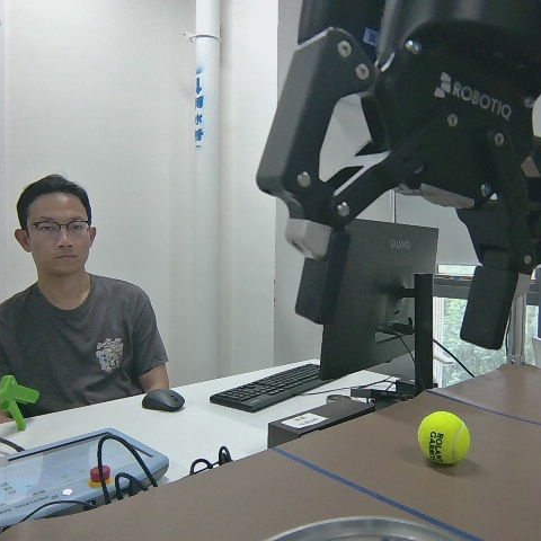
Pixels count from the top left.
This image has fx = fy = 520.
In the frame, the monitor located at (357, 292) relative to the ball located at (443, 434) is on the left.
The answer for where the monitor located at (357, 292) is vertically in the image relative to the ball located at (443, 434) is up.
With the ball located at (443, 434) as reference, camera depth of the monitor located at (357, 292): farther.
